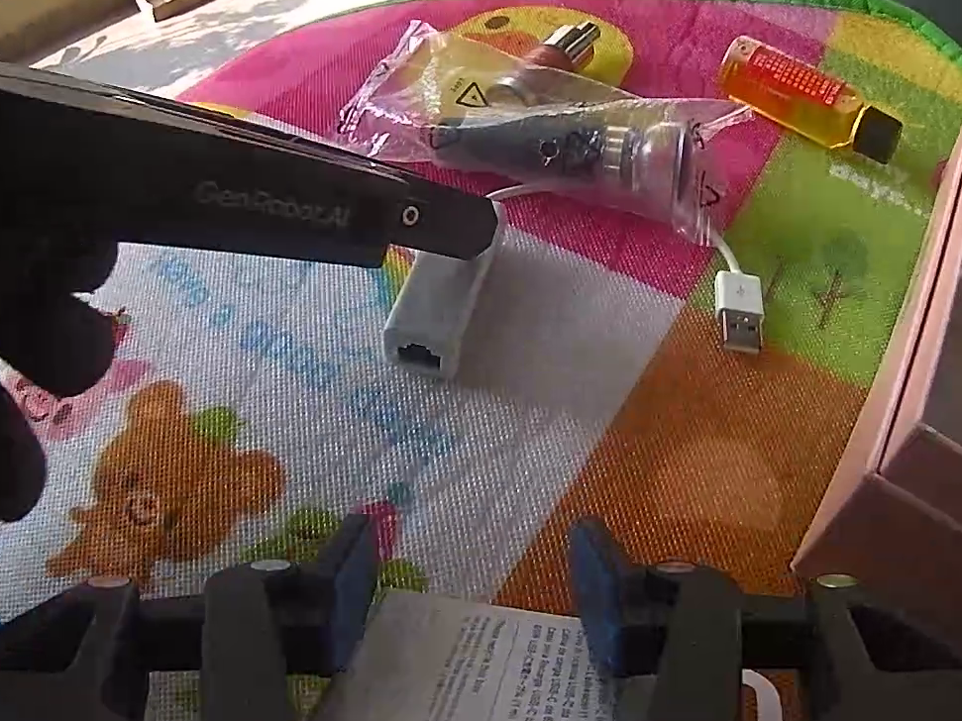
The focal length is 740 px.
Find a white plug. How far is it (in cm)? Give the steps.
Position in the image: (424, 331)
Edge pixels: (409, 272), (478, 295)
Apparent size = √((478 - 409)² + (295 - 272)²) = 73 px
True size ≈ 2.1 cm
Depth = focal length × true size / apparent size = 740 × 2.1 / 73 = 21.3 cm
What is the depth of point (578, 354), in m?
0.219
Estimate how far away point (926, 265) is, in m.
0.185
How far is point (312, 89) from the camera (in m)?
0.305
